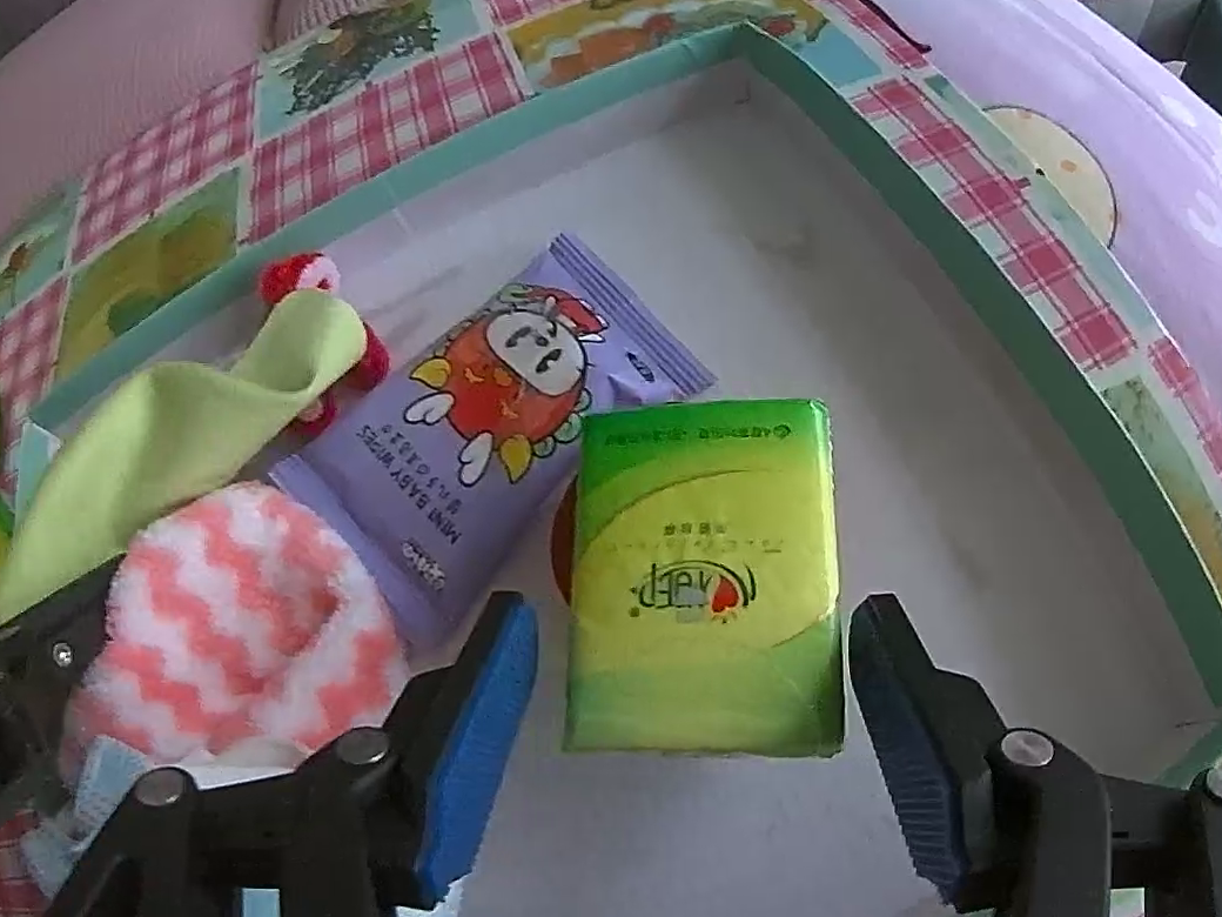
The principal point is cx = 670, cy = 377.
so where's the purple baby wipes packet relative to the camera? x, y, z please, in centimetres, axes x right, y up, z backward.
-5.3, -0.7, -16.0
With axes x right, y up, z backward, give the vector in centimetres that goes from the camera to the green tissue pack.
0.3, -2.9, -11.4
